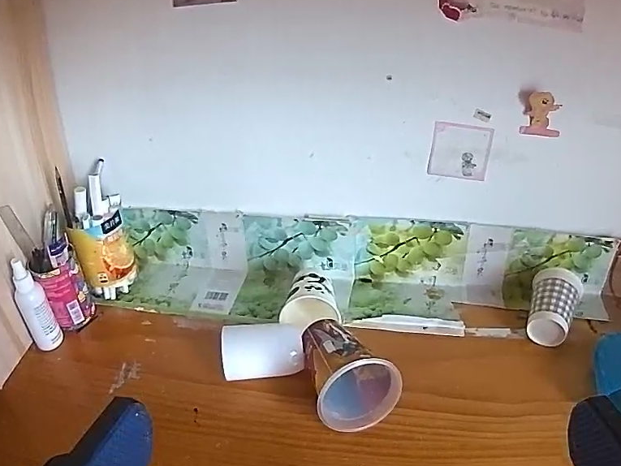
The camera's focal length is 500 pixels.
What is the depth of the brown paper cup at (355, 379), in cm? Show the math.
Physical span ≈ 11.1 cm
Opposite edges: (343, 326), (367, 427)
Apparent span = √((367 - 343)² + (427 - 326)²) = 104 px
Distance from the camera = focal length · physical span / apparent span = 500 · 11.1 / 104 = 53.4 cm
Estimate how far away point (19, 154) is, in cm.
52.9
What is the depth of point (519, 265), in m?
0.665
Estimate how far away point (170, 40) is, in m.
0.538
